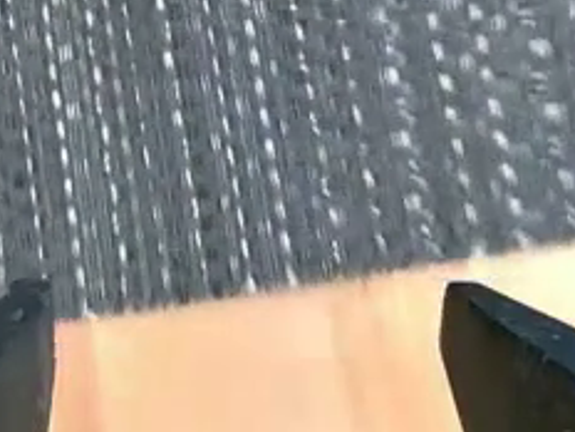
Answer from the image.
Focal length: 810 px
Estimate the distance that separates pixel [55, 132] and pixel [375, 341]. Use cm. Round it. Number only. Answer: 7
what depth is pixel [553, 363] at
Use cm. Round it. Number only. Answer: 9
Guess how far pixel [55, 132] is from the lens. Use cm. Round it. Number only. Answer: 14
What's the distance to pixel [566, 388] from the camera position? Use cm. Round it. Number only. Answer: 8
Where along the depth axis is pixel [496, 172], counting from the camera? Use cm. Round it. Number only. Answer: 13
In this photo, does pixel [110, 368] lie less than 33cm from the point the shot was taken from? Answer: Yes.
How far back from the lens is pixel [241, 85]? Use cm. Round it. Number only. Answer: 14
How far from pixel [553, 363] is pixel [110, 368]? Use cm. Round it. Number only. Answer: 8
